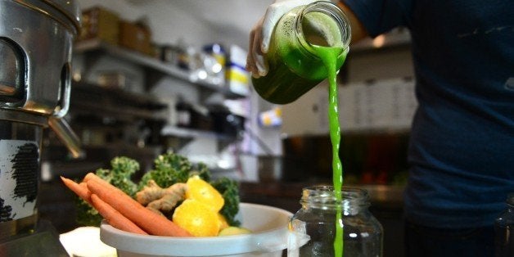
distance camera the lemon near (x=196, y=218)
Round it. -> 0.61 meters
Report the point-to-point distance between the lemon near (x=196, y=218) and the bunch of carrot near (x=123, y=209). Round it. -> 0.09 meters
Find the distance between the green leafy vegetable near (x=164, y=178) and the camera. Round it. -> 0.74 meters
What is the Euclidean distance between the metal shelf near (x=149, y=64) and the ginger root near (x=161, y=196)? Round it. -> 2.58 meters
